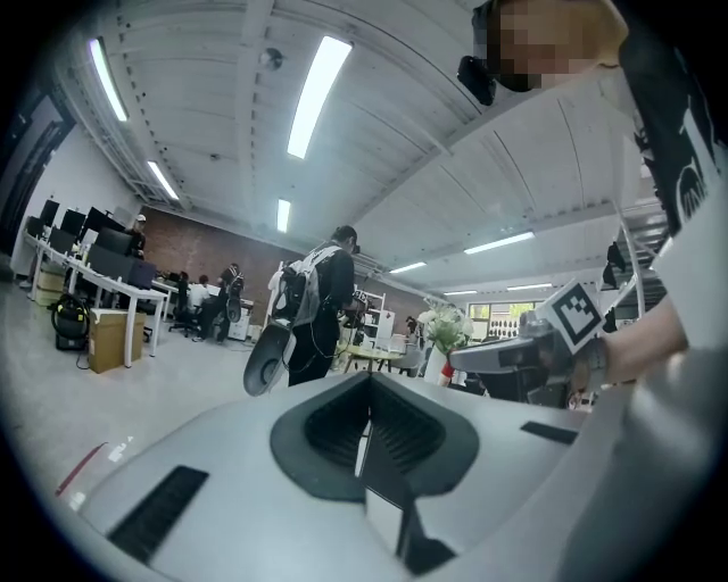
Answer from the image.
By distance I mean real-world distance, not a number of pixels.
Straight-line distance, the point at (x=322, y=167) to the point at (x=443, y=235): 2.5m.
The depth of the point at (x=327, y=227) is 3.7m.
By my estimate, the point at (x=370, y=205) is 2.6m from the camera.
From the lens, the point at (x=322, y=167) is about 2.0m away.
